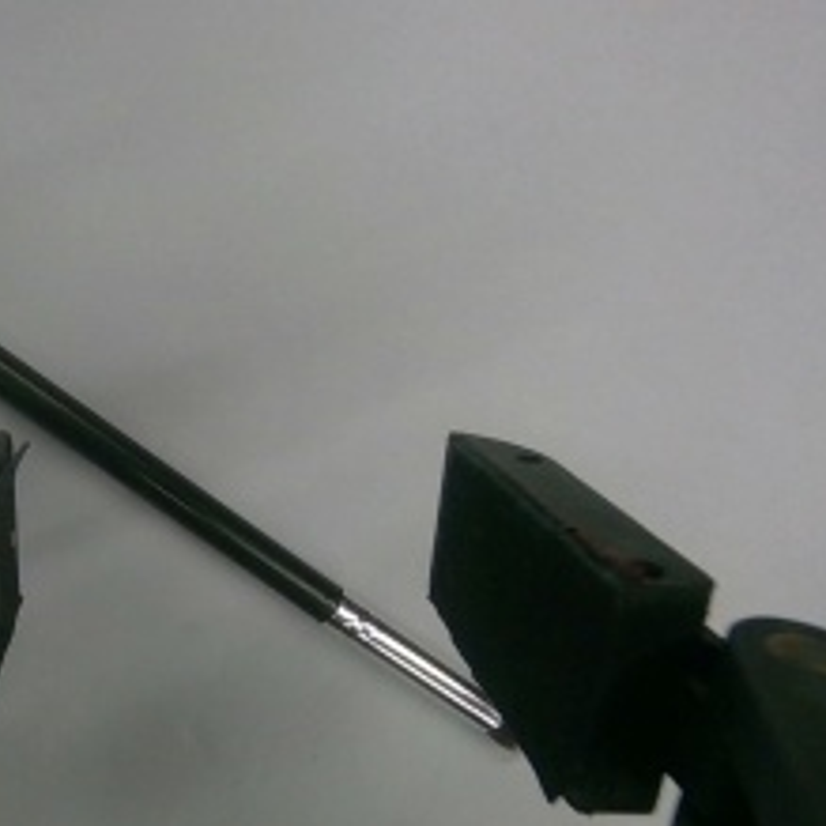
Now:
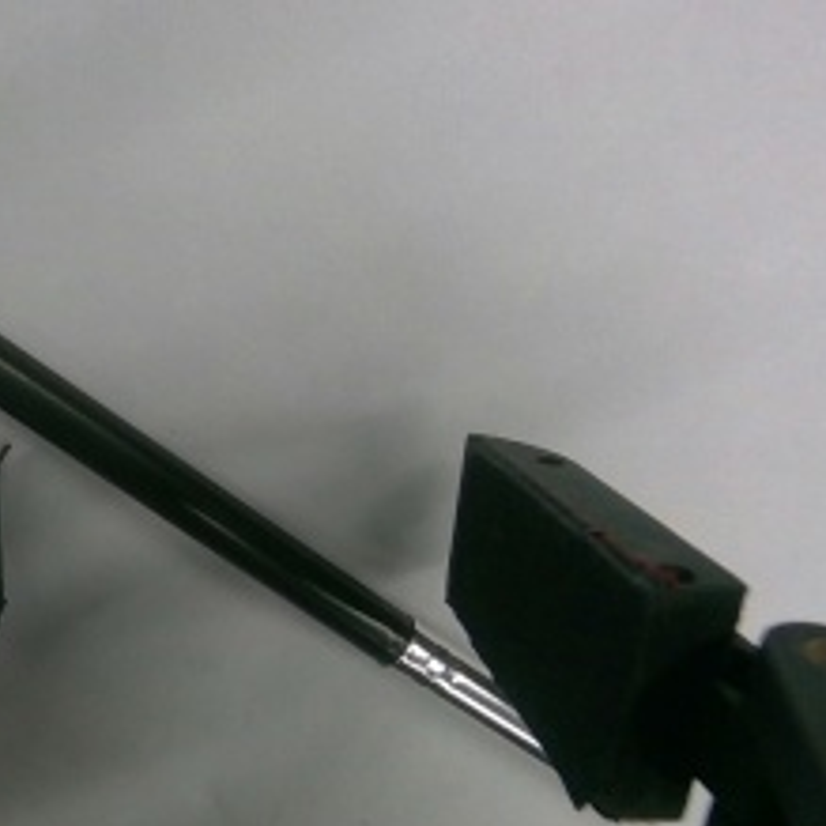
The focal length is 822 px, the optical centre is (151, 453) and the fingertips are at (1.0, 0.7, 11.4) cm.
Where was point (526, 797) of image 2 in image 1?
[440, 737]
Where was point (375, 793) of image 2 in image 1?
[319, 730]
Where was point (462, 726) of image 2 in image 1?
[382, 674]
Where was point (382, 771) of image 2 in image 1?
[324, 711]
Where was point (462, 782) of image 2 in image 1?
[384, 720]
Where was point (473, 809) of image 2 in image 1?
[394, 745]
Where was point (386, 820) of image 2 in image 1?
[329, 753]
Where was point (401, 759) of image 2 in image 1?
[338, 702]
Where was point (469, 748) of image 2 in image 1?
[385, 689]
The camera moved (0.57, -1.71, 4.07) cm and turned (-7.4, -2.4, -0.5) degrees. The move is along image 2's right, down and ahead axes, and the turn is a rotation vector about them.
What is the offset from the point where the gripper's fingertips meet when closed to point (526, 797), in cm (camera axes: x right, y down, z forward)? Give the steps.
In image 1: (440, 737)
Lens distortion: small
Corrected for the turn = (440, 737) rotated by (7.4, 2.4, 0.5) degrees = (466, 629)
Disparity in y = 629 - 797 = -168 px
Pixels from centre = 629 - 453 = 176 px
Depth = (focal length * move down - pixels from centre * move ahead) / disparity = (822 * (-1.71) - 176 * 4.07) / (-168) = (-1405.62 - 716.32) / (-168) = -2121.94 / (-168) = 12.6 cm
Right of the camera = (x - centre x) * depth / focal length = (526 - 151) * 12.6 / 822 = 5.7 cm
Down from the camera = (y - centre y) * depth / focal length = (797 - 453) * 12.6 / 822 = 5.3 cm
Offset = (right, down, depth) - fingertips = (5.7, 5.3, 12.6) - (1.0, 0.7, 11.4) = (4.7, 4.6, 1.2) cm
Between the fingers? no
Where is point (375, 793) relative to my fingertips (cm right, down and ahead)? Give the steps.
In image 1: (319, 730)
Lens distortion: small
Corrected for the turn = (319, 730) rotated by (7.4, 2.4, 0.5) degrees = (347, 620)
Disparity in y = 620 - 793 = -173 px
Pixels from centre = 620 - 453 = 167 px
Depth = (focal length * move down - pixels from centre * move ahead) / disparity = (822 * (-1.71) - 167 * 4.07) / (-173) = (-1405.62 - 679.69) / (-173) = -2085.31 / (-173) = 12.1 cm
Right of the camera = (x - centre x) * depth / focal length = (375 - 151) * 12.1 / 822 = 3.3 cm
Down from the camera = (y - centre y) * depth / focal length = (793 - 453) * 12.1 / 822 = 5.0 cm
Offset = (right, down, depth) - fingertips = (3.3, 5.0, 12.1) - (1.0, 0.7, 11.4) = (2.3, 4.3, 0.7) cm
Between the fingers? no
